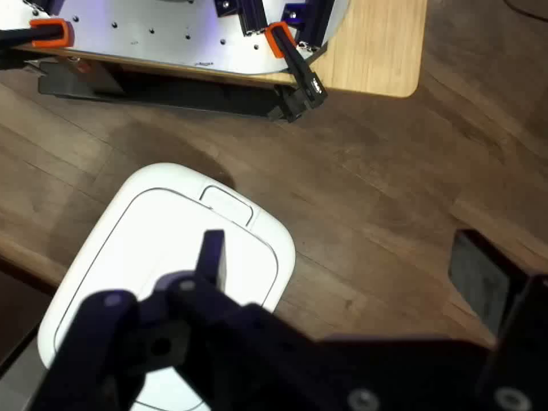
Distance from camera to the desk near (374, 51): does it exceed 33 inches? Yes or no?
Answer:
No.
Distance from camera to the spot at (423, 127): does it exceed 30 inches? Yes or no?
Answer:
Yes.
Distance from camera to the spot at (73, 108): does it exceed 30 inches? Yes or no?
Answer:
Yes.
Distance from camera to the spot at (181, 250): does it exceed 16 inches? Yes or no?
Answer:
Yes.
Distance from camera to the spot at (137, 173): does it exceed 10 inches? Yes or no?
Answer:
Yes.
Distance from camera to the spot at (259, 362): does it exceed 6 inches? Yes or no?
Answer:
No.
